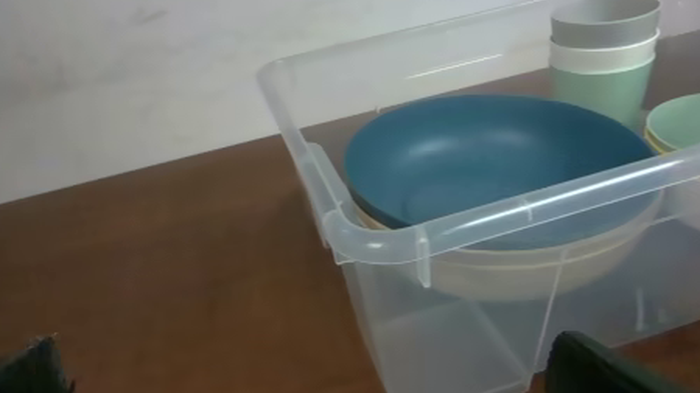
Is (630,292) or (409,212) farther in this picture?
(409,212)

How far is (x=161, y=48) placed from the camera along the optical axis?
544 millimetres

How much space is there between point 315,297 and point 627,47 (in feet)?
0.976

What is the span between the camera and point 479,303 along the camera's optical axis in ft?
0.754

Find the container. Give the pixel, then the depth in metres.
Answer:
(349,219), 0.203 metres

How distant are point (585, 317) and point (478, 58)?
260mm

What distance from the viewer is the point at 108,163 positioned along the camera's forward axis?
0.587 metres

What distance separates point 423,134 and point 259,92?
25.3 centimetres

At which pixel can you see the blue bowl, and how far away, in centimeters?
(497, 159), 42.4 centimeters

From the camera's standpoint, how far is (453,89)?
45.6 cm

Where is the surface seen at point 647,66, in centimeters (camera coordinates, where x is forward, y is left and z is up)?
(40.5, -23.0, 10.2)

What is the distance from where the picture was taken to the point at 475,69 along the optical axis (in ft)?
1.484

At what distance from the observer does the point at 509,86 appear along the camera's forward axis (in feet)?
1.539

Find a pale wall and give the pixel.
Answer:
[125,11]

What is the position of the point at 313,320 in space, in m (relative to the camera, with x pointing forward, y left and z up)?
(0.345, 0.026, -0.084)

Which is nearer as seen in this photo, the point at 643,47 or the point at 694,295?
the point at 694,295

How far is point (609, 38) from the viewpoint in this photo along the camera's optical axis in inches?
15.21

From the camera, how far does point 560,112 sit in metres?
0.409

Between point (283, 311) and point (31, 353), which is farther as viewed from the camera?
point (283, 311)

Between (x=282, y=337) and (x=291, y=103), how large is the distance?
7.53 inches
